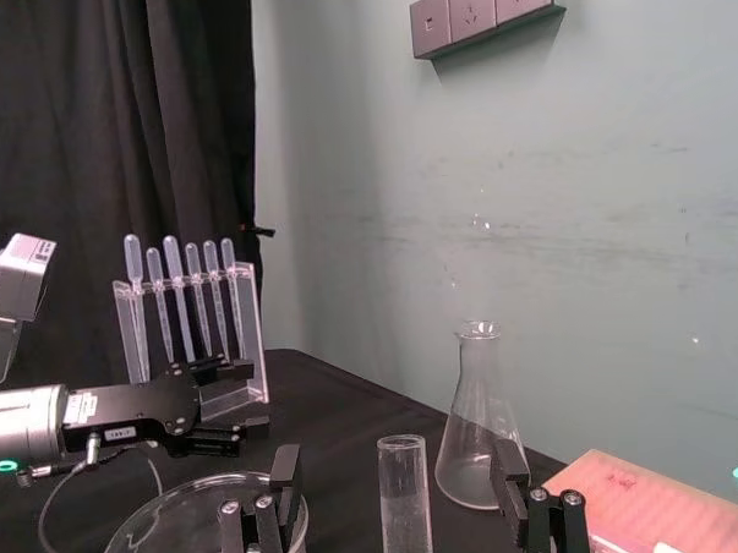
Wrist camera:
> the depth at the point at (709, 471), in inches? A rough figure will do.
approximately 24 inches
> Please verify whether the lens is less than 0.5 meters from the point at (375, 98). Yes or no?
no
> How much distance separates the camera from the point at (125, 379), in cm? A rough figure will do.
approximately 114 centimeters
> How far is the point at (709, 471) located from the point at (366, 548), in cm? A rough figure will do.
approximately 49 centimeters
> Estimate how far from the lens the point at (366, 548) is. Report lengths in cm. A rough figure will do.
approximately 37 centimeters
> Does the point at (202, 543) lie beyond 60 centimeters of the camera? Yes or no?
no
